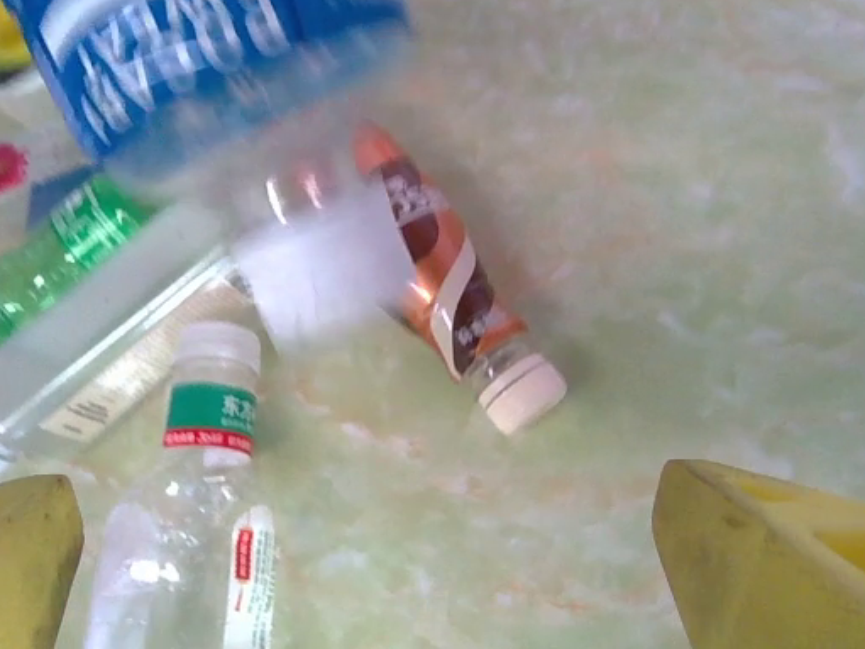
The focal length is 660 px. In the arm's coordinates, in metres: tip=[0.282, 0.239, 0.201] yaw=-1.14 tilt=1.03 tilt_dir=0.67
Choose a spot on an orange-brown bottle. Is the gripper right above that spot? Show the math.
Orange-brown bottle: pixel (449, 280)
Spot straight below the gripper: (554, 586)
Gap right in the picture ≈ -0.016 m
Gap up in the picture ≈ 0.109 m
Picture right, in the arm's axes = (cos(yaw), sin(yaw)) = (cos(-1.14), sin(-1.14)) = (0.418, -0.909)
Picture up, in the arm's axes = (-sin(yaw), cos(yaw)) = (0.909, 0.418)
Move = gap right · picture right + gap up · picture up = -0.016 · (0.418, -0.909) + 0.109 · (0.909, 0.418) = (0.092, 0.060) m
Goal = tip + move = (0.282, 0.239) + (0.092, 0.060) = (0.374, 0.299) m
Distance to move = √(0.092² + 0.060²) = 0.110 m
Lined up (within 0.02 m)? 0.110 ≥ 0.02, so no
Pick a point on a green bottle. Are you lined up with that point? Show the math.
Green bottle: pixel (61, 260)
Spot straight below the gripper: (554, 586)
Gap right in the picture ≈ -0.217 m
Gap up in the picture ≈ 0.159 m
Picture right, in the arm's axes = (cos(yaw), sin(yaw)) = (cos(-1.14), sin(-1.14)) = (0.418, -0.909)
Picture up, in the arm's axes = (-sin(yaw), cos(yaw)) = (0.909, 0.418)
Move = gap right · picture right + gap up · picture up = -0.217 · (0.418, -0.909) + 0.159 · (0.909, 0.418) = (0.054, 0.264) m
Goal = tip + move = (0.282, 0.239) + (0.054, 0.264) = (0.336, 0.503) m
Distance to move = √(0.054² + 0.264²) = 0.269 m
Lined up (within 0.02 m)? 0.269 ≥ 0.02, so no
